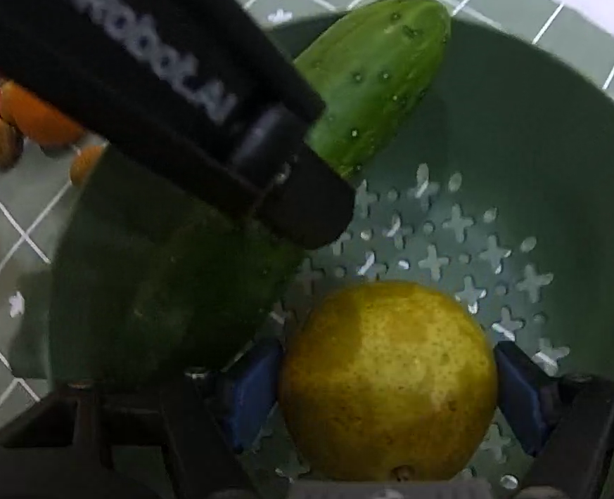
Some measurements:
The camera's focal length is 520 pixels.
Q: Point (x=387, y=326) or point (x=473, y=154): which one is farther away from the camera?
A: Point (x=473, y=154).
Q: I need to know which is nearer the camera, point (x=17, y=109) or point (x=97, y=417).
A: Closer: point (x=97, y=417)
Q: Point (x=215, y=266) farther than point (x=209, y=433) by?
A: Looks like 46mm.
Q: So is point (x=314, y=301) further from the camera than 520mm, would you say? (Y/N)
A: N.
